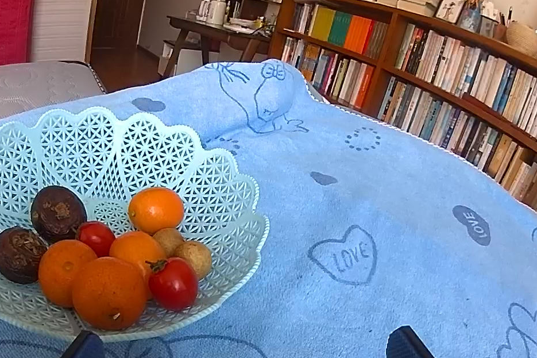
The basket seen at column 106, row 158 or the orange fruit seen at column 109, row 288: which one is nearer the camera? Use a full sentence. Between the basket seen at column 106, row 158 and the orange fruit seen at column 109, row 288, the one closer to the camera is the orange fruit.
What's the grasp width for the small orange seen at column 154, row 208 in cm? Use a full sentence. For the small orange seen at column 154, row 208, the width is 4.0cm.
Give me the range from the camera to the small orange seen at column 154, row 208. Measure in cm. Use a full sentence. From where the picture was taken, the small orange seen at column 154, row 208 is about 24.3cm away.
